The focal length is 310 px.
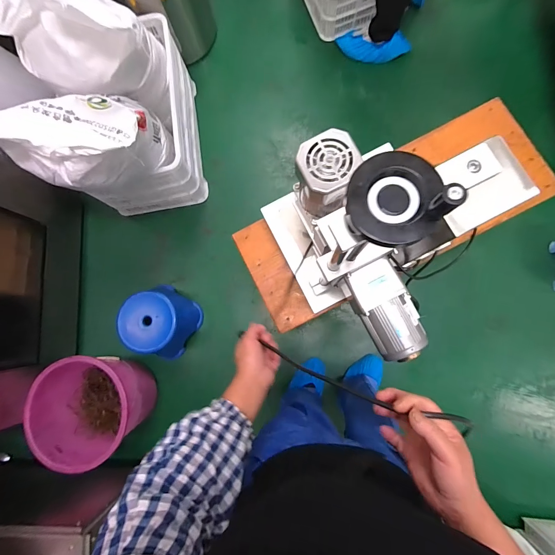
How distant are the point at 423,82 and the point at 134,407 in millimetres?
1801

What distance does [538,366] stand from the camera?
4.176 ft

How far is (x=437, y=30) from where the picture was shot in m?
1.671

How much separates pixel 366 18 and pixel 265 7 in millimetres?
526

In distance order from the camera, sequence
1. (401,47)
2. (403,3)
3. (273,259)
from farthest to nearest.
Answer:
(401,47) → (403,3) → (273,259)

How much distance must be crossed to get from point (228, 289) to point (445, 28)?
178.9cm

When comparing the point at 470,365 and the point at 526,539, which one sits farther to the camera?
the point at 470,365

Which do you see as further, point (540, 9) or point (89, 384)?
point (540, 9)

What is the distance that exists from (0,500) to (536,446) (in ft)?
7.522

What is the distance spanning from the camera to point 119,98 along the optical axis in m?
0.944

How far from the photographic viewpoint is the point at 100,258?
145.3 centimetres

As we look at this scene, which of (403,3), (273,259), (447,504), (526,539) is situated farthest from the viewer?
(403,3)

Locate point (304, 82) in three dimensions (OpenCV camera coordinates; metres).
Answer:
(0.122, -0.892, 1.432)

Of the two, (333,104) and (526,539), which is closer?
(526,539)

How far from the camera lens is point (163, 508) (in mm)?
296

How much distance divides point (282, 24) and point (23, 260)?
163.7 cm

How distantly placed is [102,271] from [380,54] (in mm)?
1545

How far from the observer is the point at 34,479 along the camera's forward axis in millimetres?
1523

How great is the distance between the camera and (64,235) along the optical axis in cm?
128.6

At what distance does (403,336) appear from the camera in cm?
53.9

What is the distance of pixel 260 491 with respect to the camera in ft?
1.296

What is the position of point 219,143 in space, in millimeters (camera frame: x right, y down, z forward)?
(-260, -599, 1399)

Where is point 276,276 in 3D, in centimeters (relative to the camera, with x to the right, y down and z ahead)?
(-0.3, -0.2, 83.4)
